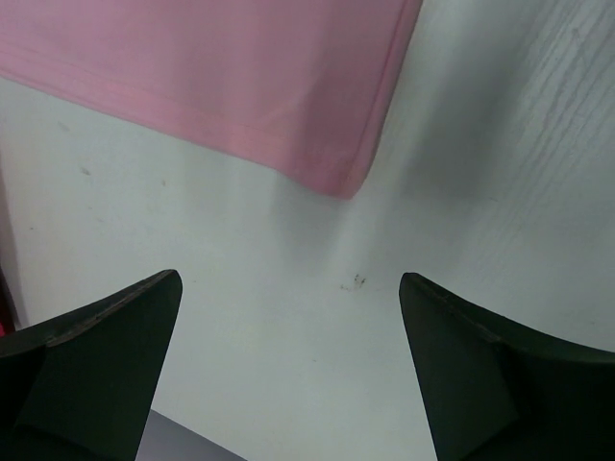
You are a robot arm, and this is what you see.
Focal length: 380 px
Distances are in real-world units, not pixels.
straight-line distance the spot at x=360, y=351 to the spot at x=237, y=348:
10.0 centimeters
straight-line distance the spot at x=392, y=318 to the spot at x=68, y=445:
17.2 centimeters
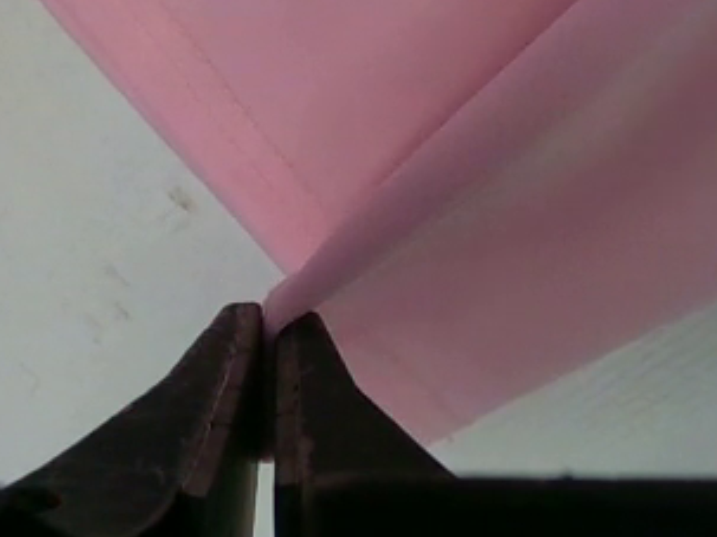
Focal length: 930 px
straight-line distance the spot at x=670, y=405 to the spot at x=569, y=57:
7.6 centimeters
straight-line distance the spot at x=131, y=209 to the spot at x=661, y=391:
12.1 centimeters
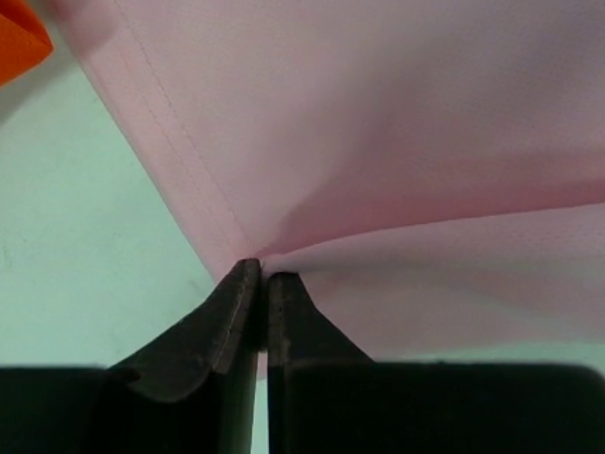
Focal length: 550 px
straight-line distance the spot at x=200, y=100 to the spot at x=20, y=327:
13.2 centimeters
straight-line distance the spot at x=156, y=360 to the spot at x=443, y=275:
9.7 centimeters
